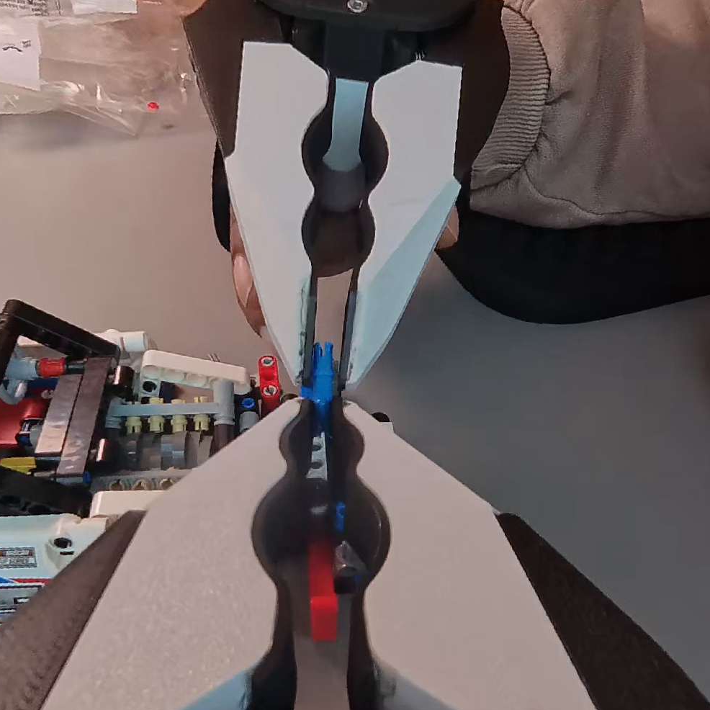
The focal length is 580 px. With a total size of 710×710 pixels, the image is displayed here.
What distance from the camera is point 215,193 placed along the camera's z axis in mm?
197

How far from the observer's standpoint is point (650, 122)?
0.306 metres

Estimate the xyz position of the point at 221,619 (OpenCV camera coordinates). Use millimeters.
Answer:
(-18, 35, 71)

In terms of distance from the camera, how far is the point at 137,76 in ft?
1.502

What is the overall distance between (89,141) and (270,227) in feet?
1.118

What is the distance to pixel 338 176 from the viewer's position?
0.218 metres

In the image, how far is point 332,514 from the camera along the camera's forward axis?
138 mm

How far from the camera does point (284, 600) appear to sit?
0.075 meters

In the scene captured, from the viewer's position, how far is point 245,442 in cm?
11.1

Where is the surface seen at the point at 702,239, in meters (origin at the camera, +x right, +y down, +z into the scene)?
(0.175, -0.054, 0.323)

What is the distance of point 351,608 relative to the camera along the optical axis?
184 mm

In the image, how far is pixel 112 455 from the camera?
0.170 m

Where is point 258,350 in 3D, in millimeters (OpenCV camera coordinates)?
(-48, 0, 279)
